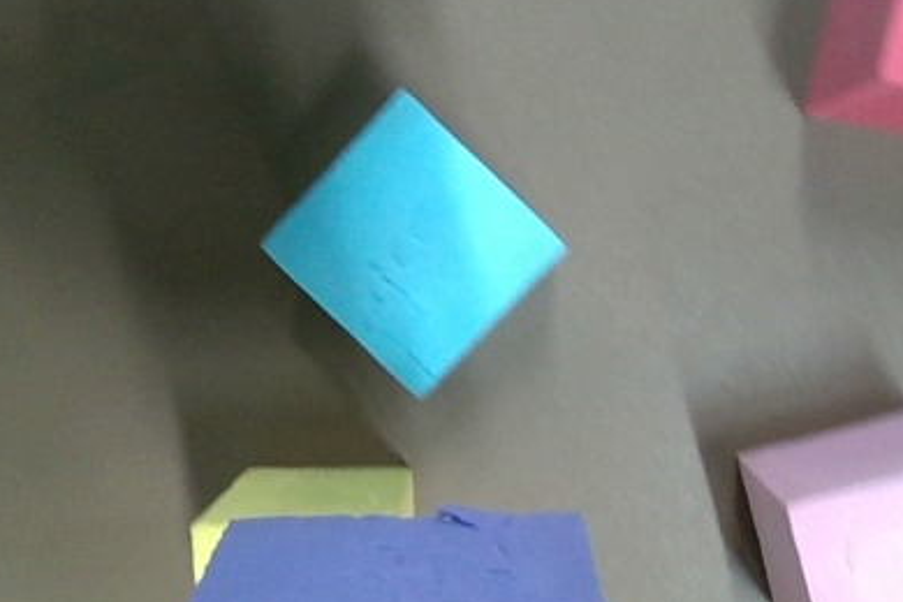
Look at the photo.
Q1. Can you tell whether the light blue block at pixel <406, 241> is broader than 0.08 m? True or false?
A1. False

